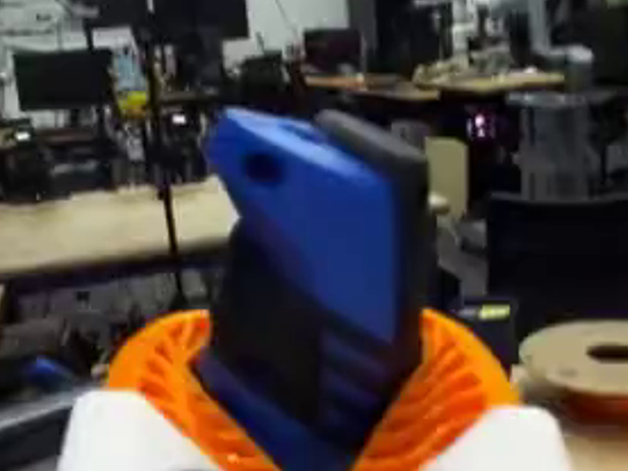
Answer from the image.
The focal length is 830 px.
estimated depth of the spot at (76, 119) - 4.23m
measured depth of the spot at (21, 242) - 2.56m
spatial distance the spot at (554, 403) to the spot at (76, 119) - 3.70m
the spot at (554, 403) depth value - 0.93m
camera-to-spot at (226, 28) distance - 5.66m
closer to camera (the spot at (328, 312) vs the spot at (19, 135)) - the spot at (328, 312)
